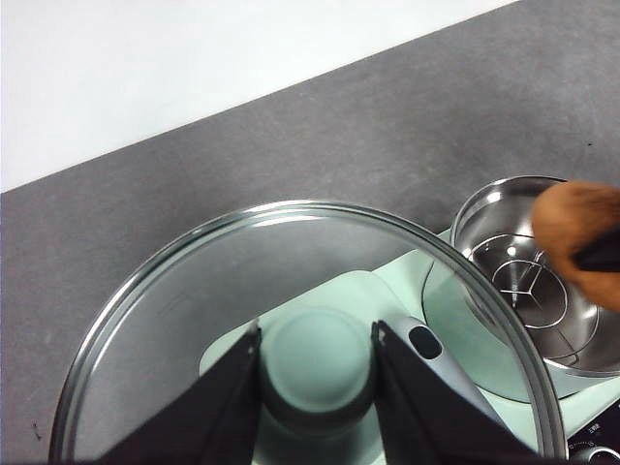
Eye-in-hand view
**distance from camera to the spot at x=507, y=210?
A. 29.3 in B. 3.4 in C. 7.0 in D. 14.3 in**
D. 14.3 in

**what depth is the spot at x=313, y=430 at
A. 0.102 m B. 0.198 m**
A. 0.102 m

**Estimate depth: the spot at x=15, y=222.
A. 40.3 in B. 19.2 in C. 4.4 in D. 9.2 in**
B. 19.2 in

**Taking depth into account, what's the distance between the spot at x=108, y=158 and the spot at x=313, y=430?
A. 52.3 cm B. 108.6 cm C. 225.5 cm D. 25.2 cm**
A. 52.3 cm

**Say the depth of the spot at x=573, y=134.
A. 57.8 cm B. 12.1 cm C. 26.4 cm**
A. 57.8 cm

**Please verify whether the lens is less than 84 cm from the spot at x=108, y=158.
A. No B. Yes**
B. Yes

